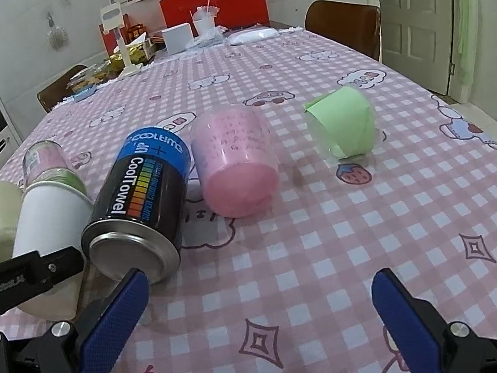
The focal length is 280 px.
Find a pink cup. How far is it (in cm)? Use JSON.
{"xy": [236, 160], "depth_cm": 17.8}
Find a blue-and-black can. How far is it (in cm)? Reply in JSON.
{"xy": [132, 229], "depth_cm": 14.1}
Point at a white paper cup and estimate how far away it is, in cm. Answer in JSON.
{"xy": [54, 213], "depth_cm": 16.0}
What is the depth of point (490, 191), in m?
0.180
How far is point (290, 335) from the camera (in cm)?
13.9
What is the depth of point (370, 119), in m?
0.204
